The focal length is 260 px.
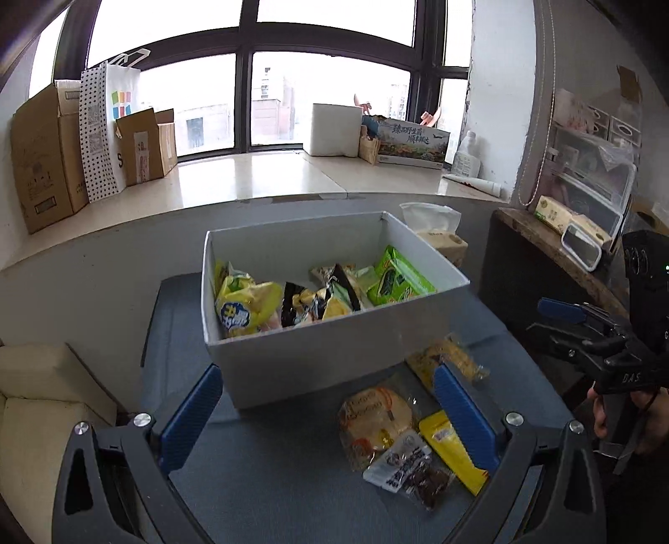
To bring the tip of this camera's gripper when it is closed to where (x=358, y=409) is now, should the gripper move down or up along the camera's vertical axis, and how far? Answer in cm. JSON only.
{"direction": "down", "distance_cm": 9.3}

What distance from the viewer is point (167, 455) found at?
0.055 meters

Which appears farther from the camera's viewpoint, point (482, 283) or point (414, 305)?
point (482, 283)

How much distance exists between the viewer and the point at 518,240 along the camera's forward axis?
29.17 inches

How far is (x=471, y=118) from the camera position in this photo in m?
0.648

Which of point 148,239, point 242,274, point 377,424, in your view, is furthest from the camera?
point 148,239

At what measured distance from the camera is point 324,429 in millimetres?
249

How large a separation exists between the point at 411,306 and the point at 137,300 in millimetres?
519

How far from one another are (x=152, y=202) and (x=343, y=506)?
1.893 ft

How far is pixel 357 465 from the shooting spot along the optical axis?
0.215m

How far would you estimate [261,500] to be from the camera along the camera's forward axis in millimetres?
179

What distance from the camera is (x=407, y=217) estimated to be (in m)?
0.436

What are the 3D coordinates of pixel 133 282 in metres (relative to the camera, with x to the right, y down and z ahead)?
(-0.394, -0.014, 0.404)

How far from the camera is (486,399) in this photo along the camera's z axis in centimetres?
7.5

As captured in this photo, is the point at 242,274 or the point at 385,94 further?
the point at 385,94

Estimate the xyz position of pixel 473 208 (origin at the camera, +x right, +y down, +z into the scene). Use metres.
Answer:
(0.380, -0.217, 0.582)

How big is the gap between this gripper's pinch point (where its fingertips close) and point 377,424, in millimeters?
159

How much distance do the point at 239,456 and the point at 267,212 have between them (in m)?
0.378

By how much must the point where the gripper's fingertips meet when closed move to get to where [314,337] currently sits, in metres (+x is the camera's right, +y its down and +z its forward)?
(-0.014, 0.006, 0.089)

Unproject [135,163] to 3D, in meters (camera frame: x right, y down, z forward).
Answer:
(-0.545, -0.353, 0.498)

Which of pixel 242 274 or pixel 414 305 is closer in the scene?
pixel 414 305

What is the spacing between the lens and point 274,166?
2.002 feet

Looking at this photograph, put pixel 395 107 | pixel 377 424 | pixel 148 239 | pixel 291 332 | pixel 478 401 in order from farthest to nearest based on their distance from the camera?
pixel 395 107
pixel 148 239
pixel 377 424
pixel 291 332
pixel 478 401

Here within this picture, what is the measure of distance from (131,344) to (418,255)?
658 millimetres

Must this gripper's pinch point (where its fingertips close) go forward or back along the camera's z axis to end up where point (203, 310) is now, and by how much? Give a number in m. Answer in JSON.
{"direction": "forward", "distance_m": 0.077}

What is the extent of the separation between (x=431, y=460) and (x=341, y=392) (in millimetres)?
133

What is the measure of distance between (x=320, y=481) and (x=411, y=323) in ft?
0.631
